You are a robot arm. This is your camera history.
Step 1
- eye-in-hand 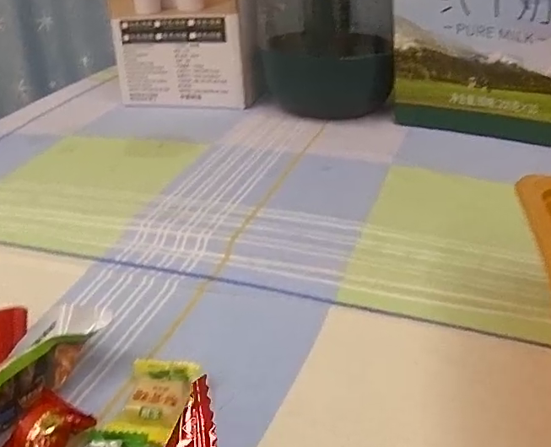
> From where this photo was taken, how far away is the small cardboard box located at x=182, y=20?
~578 millimetres
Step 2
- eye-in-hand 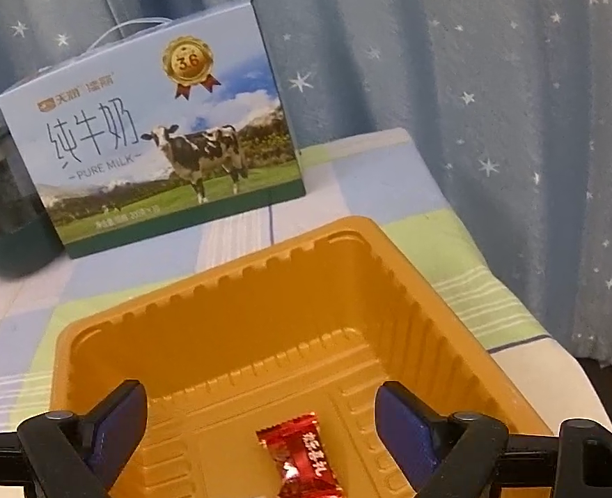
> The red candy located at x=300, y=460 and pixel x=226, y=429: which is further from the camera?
pixel x=226, y=429
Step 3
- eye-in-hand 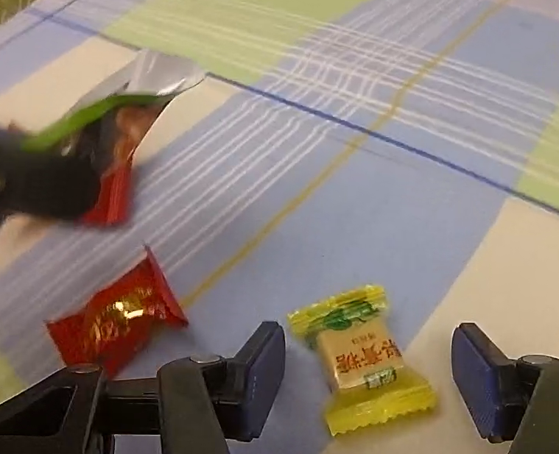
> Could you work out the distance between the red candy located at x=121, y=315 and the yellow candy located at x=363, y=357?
~78 millimetres
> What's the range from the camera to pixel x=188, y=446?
~71 millimetres
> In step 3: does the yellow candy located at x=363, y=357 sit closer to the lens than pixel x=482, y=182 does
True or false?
true
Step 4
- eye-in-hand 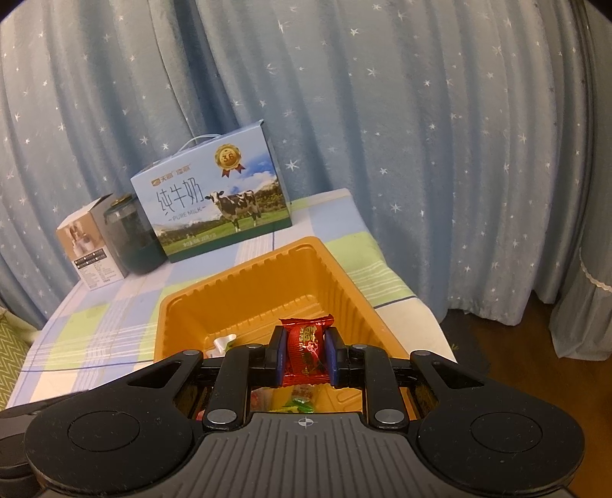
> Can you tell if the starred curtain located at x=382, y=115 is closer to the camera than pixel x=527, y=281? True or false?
true
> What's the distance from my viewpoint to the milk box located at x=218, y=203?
~519 millimetres
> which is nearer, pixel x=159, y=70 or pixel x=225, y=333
pixel x=225, y=333
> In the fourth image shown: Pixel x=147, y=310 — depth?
~449 millimetres
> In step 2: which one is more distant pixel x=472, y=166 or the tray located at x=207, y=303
pixel x=472, y=166
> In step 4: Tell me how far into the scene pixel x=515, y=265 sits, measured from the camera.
~864 millimetres
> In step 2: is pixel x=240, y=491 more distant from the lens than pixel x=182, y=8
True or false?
false
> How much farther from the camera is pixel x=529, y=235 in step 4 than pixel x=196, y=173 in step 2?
251 millimetres
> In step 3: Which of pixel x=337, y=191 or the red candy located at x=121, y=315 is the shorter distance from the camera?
the red candy located at x=121, y=315
